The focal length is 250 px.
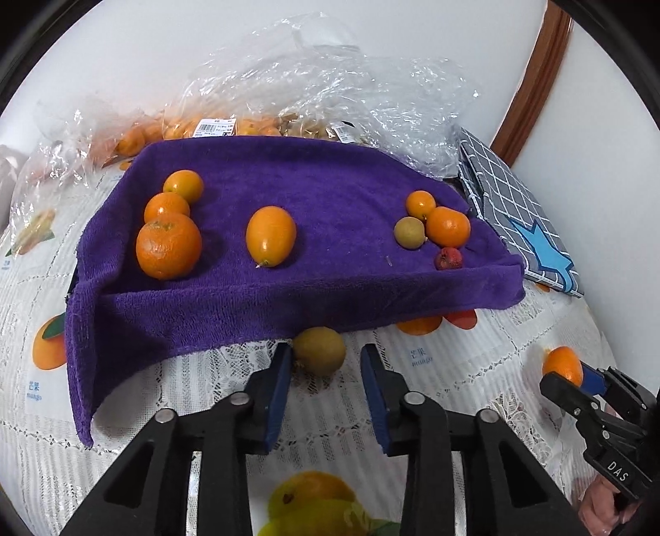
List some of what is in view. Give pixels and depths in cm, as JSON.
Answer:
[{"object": "small olive-green fruit", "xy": [319, 350], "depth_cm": 10.9}, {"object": "purple towel", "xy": [330, 185], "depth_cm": 24.1}]

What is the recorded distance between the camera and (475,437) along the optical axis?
0.055 metres

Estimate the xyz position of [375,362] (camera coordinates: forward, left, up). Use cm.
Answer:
(9.4, -1.9, -3.1)

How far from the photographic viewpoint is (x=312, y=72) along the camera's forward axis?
0.916 ft

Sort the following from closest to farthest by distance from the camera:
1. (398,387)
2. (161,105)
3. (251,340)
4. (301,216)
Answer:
(398,387) → (251,340) → (301,216) → (161,105)

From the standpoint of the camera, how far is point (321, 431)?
0.104 m

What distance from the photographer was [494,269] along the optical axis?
0.510 ft

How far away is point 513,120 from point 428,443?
0.708 meters

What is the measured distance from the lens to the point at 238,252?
15.5 cm

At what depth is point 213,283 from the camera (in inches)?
5.33

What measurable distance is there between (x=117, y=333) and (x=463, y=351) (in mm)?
192

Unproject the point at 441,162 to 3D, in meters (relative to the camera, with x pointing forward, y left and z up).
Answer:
(0.269, -0.142, 0.151)

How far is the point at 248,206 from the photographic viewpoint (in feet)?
0.625

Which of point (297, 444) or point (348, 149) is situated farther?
point (348, 149)

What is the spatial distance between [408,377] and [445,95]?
334 millimetres

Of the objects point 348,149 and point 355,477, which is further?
point 348,149

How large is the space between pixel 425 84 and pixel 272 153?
22.2 cm

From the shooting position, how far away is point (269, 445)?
0.202ft
